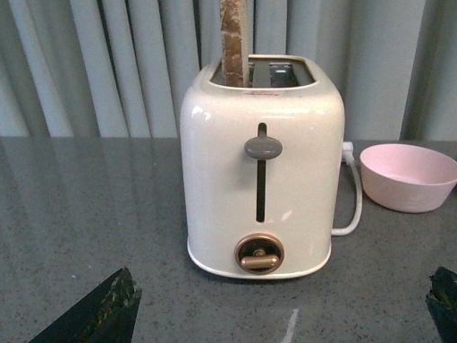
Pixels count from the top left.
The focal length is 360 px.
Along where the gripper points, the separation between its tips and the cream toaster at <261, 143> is 14cm.
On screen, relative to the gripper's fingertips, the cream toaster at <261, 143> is higher.
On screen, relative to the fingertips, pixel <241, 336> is lower.
